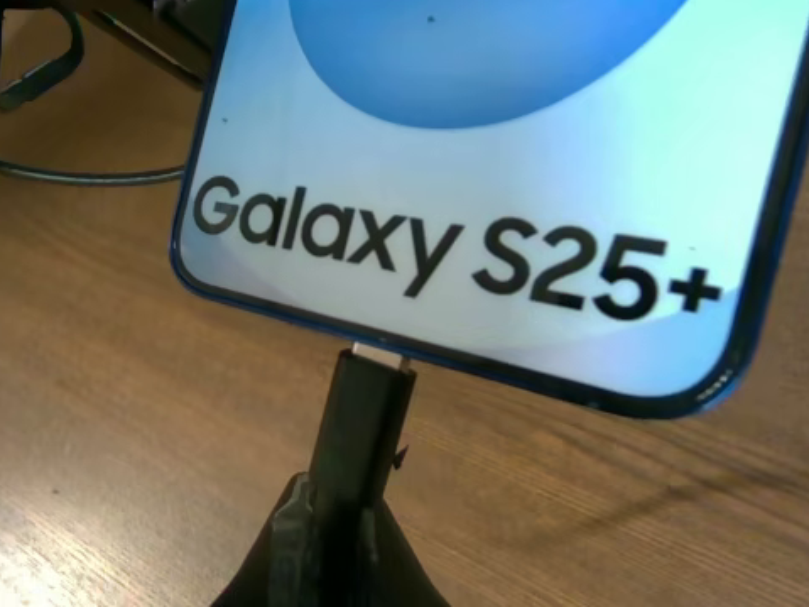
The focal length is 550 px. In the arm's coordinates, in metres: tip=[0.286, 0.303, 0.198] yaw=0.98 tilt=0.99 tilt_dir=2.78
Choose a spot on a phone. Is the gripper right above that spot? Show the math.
Phone: pixel (494, 174)
Where the gripper would land: (478, 575)
Error right in the image ≈ 0.033 m
Error up in the image ≈ 0.028 m
Image right, in the arm's axes = (cos(yaw), sin(yaw)) = (cos(0.98), sin(0.98)) = (0.557, 0.830)
Image up, in the arm's axes = (-sin(yaw), cos(yaw)) = (-0.830, 0.557)
Move = error right × image right + error up × image up = 0.033 × (0.557, 0.830) + 0.028 × (-0.830, 0.557) = (-0.005, 0.043) m
New position = tip + move = (0.286, 0.303) + (-0.005, 0.043) = (0.281, 0.346) m
Length of the move = √((-0.005)² + 0.043²) = 0.043 m
Lined up (within 0.02 m)? 0.043 ≥ 0.02, so no
